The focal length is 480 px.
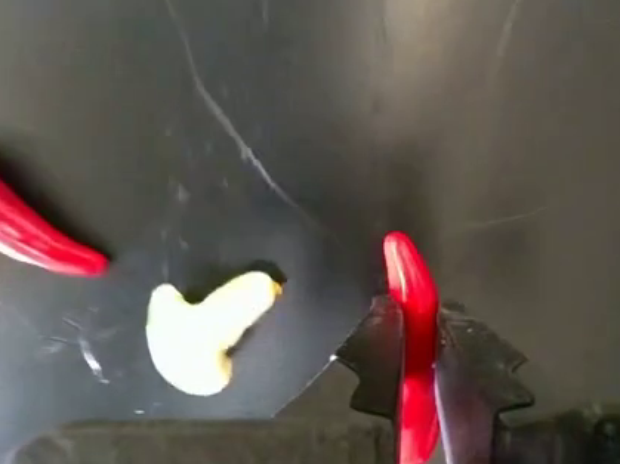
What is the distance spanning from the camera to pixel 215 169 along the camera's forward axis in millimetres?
133

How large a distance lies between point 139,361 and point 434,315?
9.1 centimetres

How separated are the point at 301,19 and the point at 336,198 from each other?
0.047 meters

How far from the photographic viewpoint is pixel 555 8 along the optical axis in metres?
0.120

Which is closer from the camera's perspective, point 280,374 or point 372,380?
point 372,380

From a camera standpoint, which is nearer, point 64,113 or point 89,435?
point 89,435

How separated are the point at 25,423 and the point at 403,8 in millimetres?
158

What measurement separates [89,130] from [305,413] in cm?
10.7

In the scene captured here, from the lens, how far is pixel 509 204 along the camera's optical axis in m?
0.128

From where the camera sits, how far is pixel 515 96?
124 millimetres

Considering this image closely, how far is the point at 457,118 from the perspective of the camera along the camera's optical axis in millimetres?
126

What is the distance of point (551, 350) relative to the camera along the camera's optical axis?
0.133 metres

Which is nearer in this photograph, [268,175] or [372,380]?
[372,380]

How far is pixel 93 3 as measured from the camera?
130 millimetres

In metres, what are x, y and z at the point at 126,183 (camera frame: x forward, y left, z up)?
(0.136, 0.048, 0.013)

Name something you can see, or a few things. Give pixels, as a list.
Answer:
- slim red chilli [410, 325]

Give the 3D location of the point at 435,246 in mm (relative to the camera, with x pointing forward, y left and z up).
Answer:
(132, -36, -4)

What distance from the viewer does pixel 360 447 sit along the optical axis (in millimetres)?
34
